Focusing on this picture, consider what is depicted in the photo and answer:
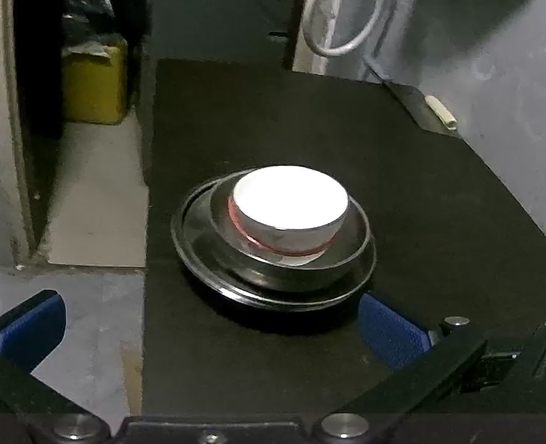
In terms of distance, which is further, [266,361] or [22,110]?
[22,110]

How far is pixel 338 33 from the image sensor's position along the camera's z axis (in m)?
0.948

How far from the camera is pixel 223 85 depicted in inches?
25.46

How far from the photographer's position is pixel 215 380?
285 millimetres

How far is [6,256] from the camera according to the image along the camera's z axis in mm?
1152

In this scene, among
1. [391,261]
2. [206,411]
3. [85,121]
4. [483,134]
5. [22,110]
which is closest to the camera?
[206,411]

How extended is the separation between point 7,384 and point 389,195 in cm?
47.2

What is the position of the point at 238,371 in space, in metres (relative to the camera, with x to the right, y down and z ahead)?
(-0.021, 0.101, 0.294)

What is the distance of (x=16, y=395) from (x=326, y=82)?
0.739m

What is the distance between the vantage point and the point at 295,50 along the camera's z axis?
1.025 meters

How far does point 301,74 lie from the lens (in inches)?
29.13

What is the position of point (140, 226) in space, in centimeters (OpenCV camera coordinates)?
(-42.9, 1.7, 143.2)

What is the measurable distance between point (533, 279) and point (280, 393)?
0.316 meters

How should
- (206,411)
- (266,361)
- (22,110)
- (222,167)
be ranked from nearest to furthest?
(206,411)
(266,361)
(222,167)
(22,110)

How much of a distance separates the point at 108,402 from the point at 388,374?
0.840m

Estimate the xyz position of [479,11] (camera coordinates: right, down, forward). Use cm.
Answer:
(33.5, -31.5, 60.0)

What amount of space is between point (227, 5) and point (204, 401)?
3.895 feet

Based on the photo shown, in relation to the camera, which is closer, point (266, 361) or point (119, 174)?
point (266, 361)

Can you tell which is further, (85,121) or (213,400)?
(85,121)

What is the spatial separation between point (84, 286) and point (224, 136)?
861mm

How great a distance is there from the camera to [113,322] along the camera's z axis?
3.711 ft

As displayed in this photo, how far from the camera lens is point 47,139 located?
165.6cm

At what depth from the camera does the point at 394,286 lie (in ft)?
1.271
